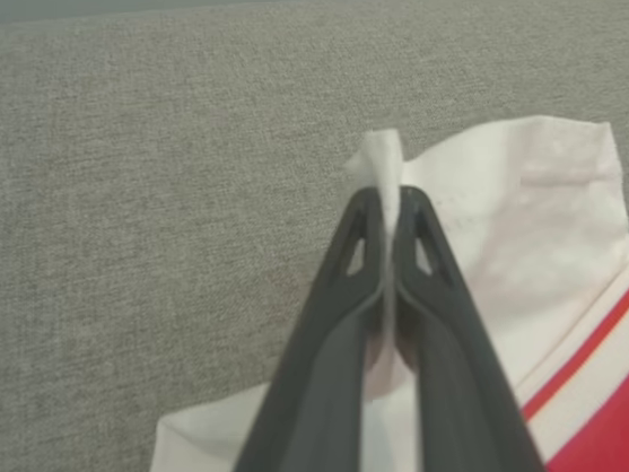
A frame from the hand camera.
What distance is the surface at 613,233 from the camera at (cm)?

15.6 centimeters.

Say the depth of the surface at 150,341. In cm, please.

14.2 centimeters.

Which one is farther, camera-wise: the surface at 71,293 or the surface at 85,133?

The surface at 85,133.

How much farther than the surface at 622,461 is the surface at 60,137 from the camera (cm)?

3.6 centimeters.

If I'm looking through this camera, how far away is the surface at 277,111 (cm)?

18.1 centimeters.

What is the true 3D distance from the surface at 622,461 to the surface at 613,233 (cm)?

6.2 centimeters.

